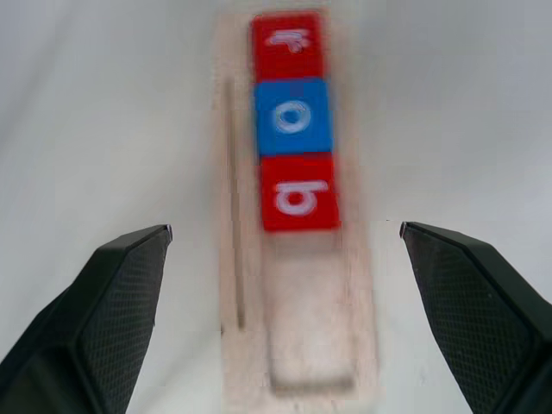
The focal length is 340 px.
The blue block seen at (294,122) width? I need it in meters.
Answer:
0.029m
